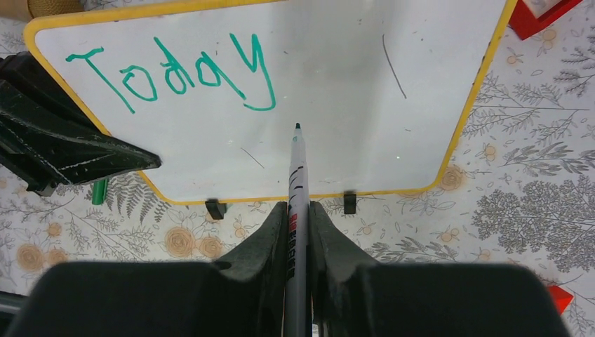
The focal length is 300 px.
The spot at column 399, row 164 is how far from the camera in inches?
About 11.5 inches from the camera.

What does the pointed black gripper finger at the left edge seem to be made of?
Black plastic or rubber

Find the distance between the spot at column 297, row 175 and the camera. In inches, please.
I'd estimate 6.1 inches.

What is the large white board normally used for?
It is used for writing or drawing on and then wiping clean.

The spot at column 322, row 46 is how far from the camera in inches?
7.6 inches.

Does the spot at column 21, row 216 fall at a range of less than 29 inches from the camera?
Yes.

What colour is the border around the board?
Yellow

